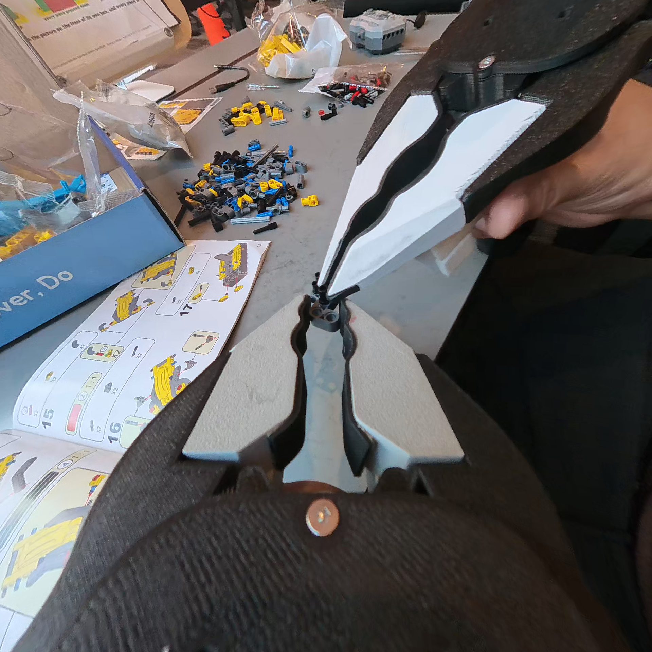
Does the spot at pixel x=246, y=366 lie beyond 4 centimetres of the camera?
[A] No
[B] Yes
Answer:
[B] Yes
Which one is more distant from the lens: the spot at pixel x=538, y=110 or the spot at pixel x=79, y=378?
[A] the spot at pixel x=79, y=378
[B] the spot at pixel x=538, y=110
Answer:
[A] the spot at pixel x=79, y=378
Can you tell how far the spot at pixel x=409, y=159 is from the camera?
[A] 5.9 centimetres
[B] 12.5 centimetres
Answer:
[B] 12.5 centimetres
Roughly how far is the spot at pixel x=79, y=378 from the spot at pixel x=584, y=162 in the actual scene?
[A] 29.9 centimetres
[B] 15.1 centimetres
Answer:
[A] 29.9 centimetres
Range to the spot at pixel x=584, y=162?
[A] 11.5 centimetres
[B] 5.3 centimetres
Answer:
[A] 11.5 centimetres
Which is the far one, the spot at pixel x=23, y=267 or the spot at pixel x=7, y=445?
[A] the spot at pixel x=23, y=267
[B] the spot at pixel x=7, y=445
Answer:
[A] the spot at pixel x=23, y=267
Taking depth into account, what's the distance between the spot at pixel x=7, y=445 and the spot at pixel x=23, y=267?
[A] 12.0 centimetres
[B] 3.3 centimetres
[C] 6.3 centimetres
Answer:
[A] 12.0 centimetres
